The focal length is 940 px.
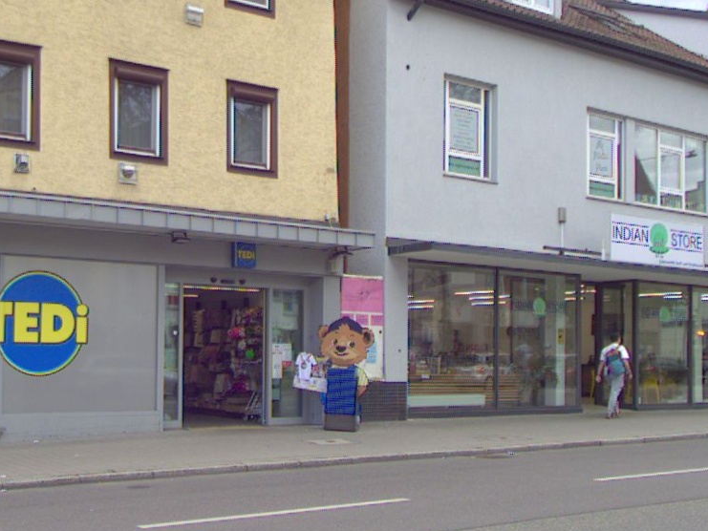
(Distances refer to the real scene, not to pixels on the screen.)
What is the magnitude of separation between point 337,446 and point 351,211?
6.66 meters

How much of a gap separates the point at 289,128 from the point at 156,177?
3.00 m

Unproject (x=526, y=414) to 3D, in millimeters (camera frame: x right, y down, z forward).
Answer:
(3278, 2801, 19196)

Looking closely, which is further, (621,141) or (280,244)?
(621,141)

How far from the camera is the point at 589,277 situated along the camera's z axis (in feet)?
80.0

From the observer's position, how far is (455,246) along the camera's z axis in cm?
1831

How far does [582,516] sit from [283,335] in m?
9.34

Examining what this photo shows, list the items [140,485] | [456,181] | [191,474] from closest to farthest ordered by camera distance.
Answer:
[140,485] → [191,474] → [456,181]

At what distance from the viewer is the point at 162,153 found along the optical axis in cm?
1514

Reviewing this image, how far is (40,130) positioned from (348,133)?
6.99m

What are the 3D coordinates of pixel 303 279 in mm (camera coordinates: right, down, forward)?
(-953, 245, 17311)

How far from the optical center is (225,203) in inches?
626

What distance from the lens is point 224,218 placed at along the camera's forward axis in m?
14.8

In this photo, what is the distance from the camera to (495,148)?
2058 cm

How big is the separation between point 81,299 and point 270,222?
3318mm

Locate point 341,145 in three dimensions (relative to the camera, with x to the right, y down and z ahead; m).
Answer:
(-0.31, -2.29, 19.16)

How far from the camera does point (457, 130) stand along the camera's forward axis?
2012 cm

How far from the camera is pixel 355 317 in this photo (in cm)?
1778

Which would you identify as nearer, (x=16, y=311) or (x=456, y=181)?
(x=16, y=311)

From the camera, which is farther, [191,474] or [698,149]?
[698,149]

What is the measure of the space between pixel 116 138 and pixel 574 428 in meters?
9.07

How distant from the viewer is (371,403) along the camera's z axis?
17.8m

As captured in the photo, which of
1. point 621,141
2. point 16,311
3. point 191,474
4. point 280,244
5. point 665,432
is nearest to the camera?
point 191,474
